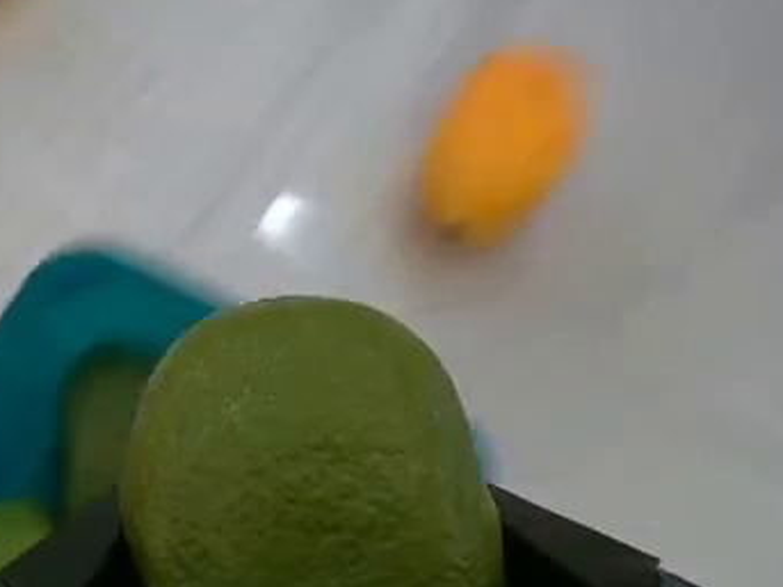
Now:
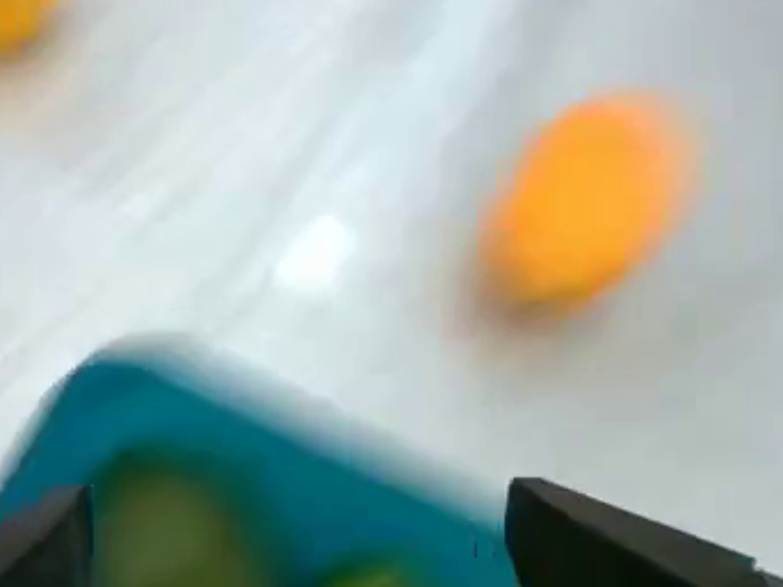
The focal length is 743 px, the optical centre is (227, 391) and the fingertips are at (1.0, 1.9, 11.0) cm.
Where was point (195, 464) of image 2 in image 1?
[148, 359]
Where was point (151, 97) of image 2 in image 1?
[118, 39]
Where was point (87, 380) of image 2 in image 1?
[50, 273]
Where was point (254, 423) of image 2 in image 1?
[199, 311]
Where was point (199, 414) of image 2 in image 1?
[151, 307]
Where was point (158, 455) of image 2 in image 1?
[118, 353]
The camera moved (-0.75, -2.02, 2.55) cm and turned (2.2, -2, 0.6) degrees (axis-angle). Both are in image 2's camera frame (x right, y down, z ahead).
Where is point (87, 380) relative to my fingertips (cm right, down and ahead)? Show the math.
Same point in image 1: (50, 273)
Lens distortion: small
Corrected for the turn = (50, 273) rotated by (-2.2, 2, -0.6) degrees = (77, 305)
Shift in y = 305 - 380 = -75 px
Pixels from centre = 305 - 391 = -86 px
Depth = (focal length * move down - pixels from centre * move ahead) / shift = (743 * (-2.02) - (-86) * 2.55) / (-75) = (-1500.86 - (-219.3)) / (-75) = -1281.56 / (-75) = 17.1 cm
Right of the camera = (x - centre x) * depth / focal length = (87 - 227) * 17.1 / 743 = -3.2 cm
Down from the camera = (y - centre y) * depth / focal length = (380 - 391) * 17.1 / 743 = -0.3 cm
From the fingertips = (right, down, depth) - fingertips = (-3.2, -0.3, 17.1) - (1.0, 1.9, 11.0) = (-4.2, -2.2, 6.1) cm
Is that point where the fingertips would close? no
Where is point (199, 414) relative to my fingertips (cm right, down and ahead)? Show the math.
Same point in image 1: (151, 307)
Lens distortion: small
Corrected for the turn = (151, 307) rotated by (-2.2, 2, -0.6) degrees = (177, 337)
Shift in y = 337 - 414 = -77 px
Pixels from centre = 337 - 391 = -54 px
Depth = (focal length * move down - pixels from centre * move ahead) / shift = (743 * (-2.02) - (-54) * 2.55) / (-77) = (-1500.86 - (-137.7)) / (-77) = -1363.16 / (-77) = 17.7 cm
Right of the camera = (x - centre x) * depth / focal length = (199 - 227) * 17.7 / 743 = -0.7 cm
Down from the camera = (y - centre y) * depth / focal length = (414 - 391) * 17.7 / 743 = 0.5 cm
From the fingertips = (right, down, depth) - fingertips = (-0.7, 0.5, 17.7) - (1.0, 1.9, 11.0) = (-1.7, -1.4, 6.7) cm
Is that point where the fingertips would close? no
